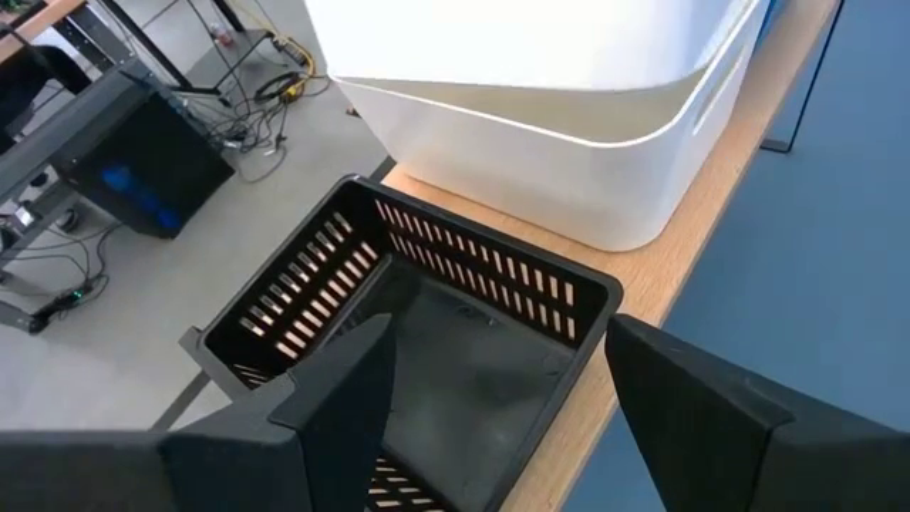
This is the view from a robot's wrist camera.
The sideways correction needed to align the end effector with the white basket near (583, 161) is 4cm right.
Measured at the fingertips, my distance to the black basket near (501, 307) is 11cm.
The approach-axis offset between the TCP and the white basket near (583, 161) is 7cm.
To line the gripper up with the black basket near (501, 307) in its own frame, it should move 1cm right and 4cm down.
